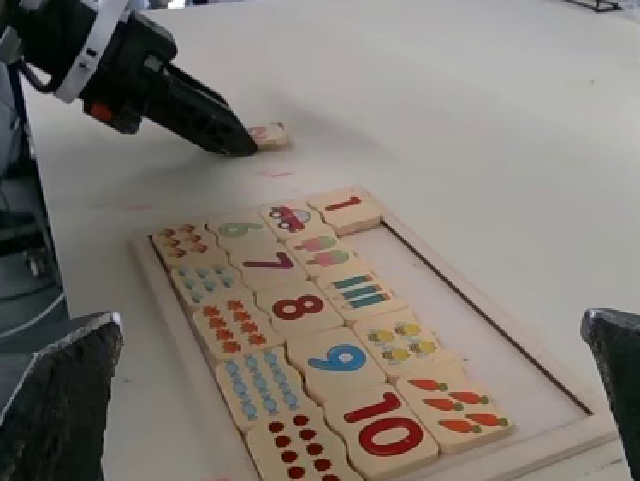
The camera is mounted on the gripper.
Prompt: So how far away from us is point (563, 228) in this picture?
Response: I'd estimate 34.1cm.

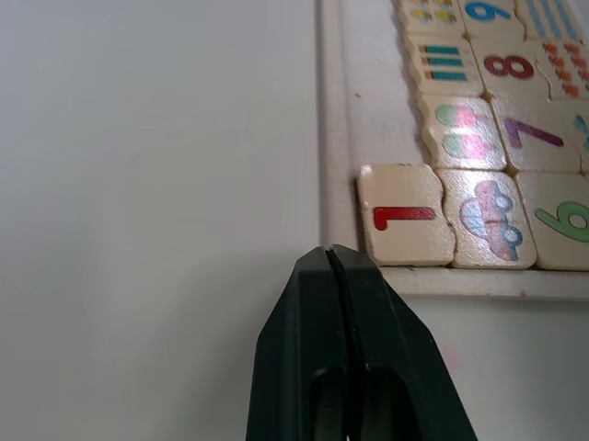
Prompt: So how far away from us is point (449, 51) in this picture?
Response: I'd estimate 15.5cm.

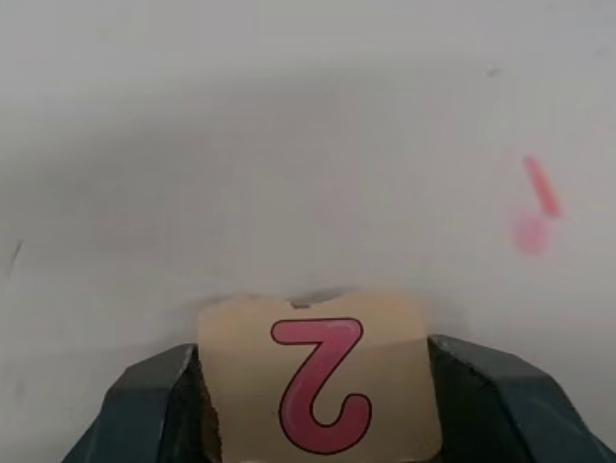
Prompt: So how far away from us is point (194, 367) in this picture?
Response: I'd estimate 9.0cm.

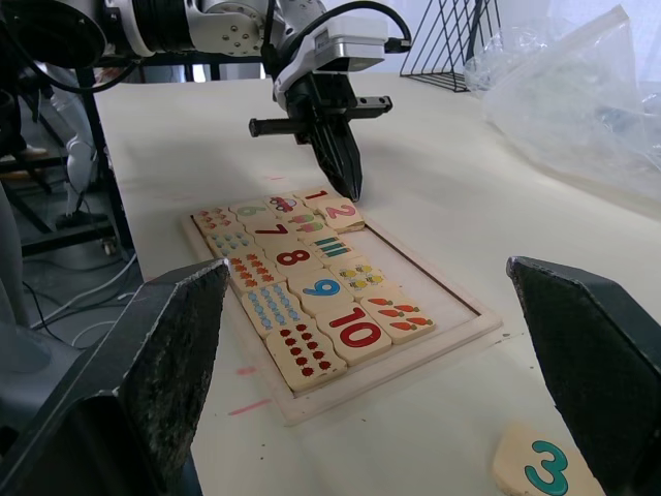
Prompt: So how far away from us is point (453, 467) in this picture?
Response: I'd estimate 15.1cm.

